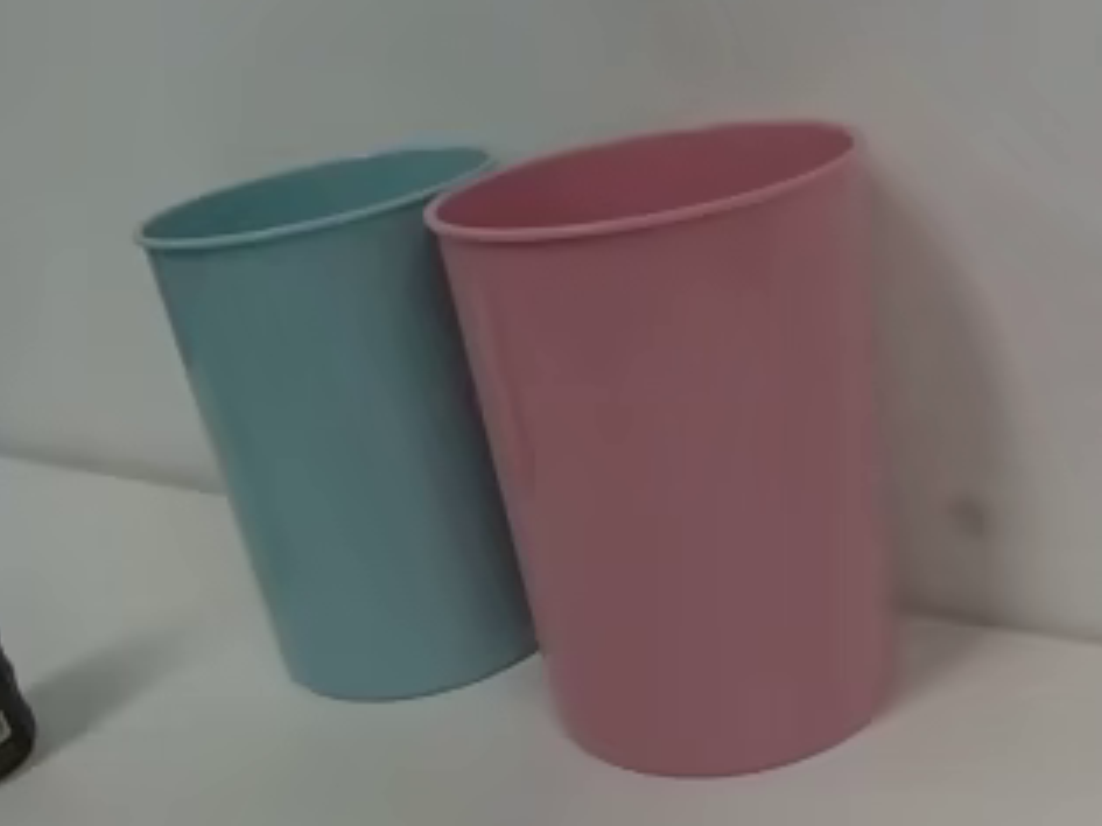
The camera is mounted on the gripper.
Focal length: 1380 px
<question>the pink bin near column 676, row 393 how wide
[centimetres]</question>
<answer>~14.2 centimetres</answer>
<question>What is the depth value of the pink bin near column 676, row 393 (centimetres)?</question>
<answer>~46.1 centimetres</answer>
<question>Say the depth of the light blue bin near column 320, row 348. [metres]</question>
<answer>~0.552 metres</answer>
